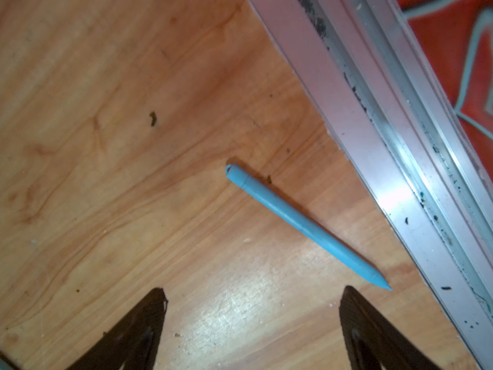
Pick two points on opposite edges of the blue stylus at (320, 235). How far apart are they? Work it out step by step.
True span ≈ 12.4 cm
Opposite edges: (225, 166), (391, 288)
Span in the image = √((391 - 225)² + (288 - 166)²) = 206 px
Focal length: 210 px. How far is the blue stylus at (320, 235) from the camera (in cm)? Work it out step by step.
Distance from the camera = focal length · true span / span in the image = 210 · 12.4 / 206 = 12.6 cm
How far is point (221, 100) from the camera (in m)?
0.111
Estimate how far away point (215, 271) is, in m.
0.133
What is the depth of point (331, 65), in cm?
11.1
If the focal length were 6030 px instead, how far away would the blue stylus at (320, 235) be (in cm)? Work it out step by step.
Distance from the camera = focal length · true span / span in the image = 6030 · 12.4 / 206 = 363.0 cm
